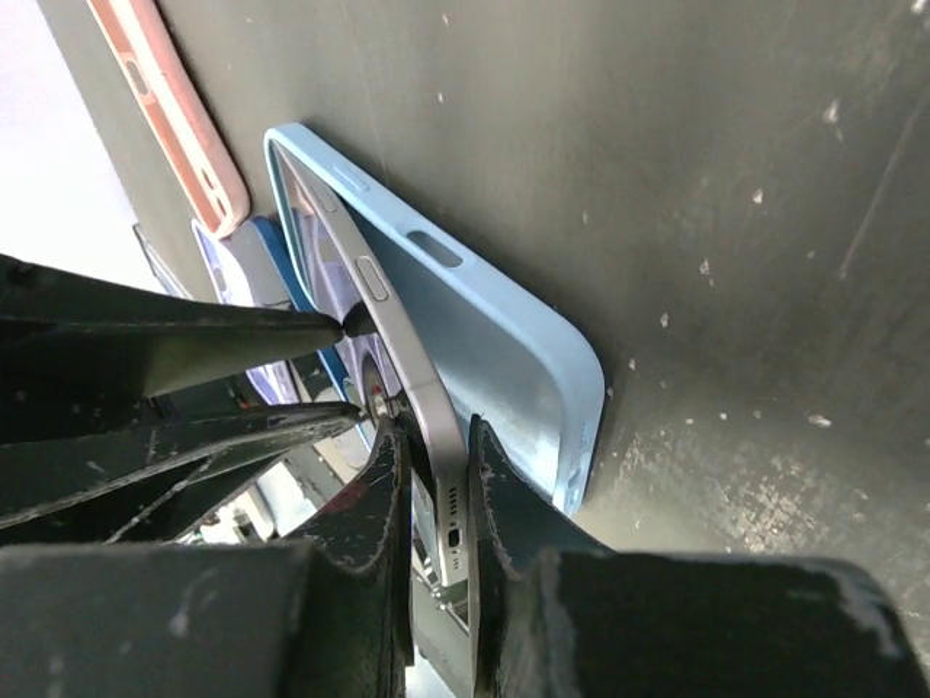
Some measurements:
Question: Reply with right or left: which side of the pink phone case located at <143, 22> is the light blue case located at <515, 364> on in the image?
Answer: right

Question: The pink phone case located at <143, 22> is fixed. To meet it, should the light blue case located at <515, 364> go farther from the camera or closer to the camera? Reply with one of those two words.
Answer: farther

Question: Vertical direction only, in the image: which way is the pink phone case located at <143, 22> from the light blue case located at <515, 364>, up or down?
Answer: up

